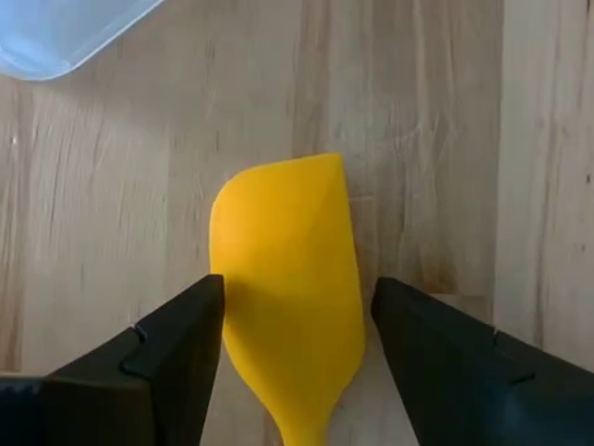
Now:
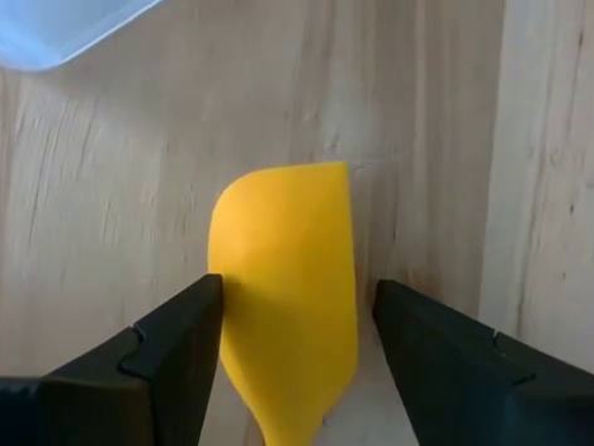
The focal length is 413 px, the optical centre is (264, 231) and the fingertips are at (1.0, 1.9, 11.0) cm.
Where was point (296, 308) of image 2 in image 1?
[300, 305]
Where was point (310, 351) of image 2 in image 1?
[315, 343]
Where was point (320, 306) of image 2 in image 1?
[324, 303]
